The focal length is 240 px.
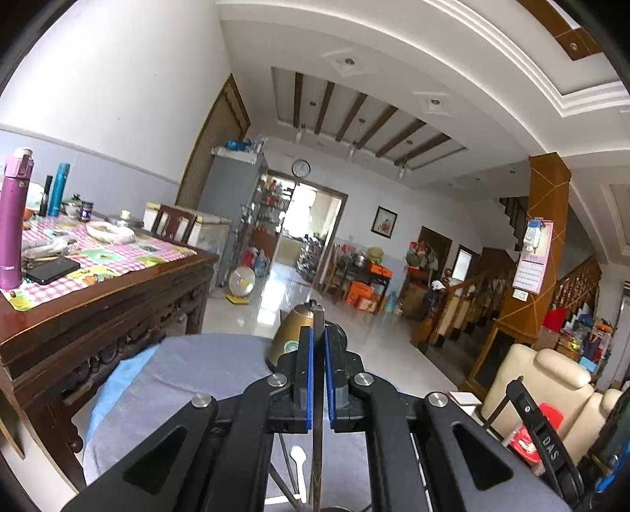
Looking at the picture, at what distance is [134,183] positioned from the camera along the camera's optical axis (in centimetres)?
139.7

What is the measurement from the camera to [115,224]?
68.3 centimetres

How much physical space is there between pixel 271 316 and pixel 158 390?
7.714 feet

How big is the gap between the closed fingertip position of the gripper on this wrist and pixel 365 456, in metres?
0.484

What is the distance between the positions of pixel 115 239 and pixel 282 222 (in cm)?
424.3

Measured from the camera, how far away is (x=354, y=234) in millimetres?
4904

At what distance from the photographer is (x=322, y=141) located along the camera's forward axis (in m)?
3.970

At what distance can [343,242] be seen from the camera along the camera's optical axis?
4.908m

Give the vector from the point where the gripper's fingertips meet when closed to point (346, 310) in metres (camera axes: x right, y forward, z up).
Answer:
(0.539, 3.875, -0.632)

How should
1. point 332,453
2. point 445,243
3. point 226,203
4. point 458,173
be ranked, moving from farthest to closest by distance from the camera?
point 445,243 > point 458,173 > point 226,203 > point 332,453

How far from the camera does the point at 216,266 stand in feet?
8.673

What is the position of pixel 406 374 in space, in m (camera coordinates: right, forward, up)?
(0.951, 2.220, -1.083)

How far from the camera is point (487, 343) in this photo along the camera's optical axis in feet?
6.274

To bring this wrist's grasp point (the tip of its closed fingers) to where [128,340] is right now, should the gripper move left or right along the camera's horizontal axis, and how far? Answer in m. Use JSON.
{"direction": "left", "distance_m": 0.461}

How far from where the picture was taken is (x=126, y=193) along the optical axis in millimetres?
1342

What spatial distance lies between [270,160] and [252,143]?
5.758 ft

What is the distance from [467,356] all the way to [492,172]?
2.862m

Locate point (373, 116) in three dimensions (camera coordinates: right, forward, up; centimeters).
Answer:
(79.6, 272.6, 207.8)

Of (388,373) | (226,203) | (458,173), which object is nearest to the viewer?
(388,373)

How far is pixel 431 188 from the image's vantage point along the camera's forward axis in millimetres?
4814

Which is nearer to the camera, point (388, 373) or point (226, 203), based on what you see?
point (388, 373)

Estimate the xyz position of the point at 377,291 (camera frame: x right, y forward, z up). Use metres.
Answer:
(1.200, 4.538, -0.400)

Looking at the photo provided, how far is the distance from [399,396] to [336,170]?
505.6 centimetres

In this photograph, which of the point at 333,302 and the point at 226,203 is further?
the point at 333,302

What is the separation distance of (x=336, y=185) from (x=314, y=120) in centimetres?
160.1

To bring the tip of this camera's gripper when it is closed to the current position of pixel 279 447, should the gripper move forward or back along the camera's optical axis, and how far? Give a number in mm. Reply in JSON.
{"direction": "forward", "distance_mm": 256}

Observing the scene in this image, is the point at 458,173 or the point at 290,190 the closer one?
the point at 458,173
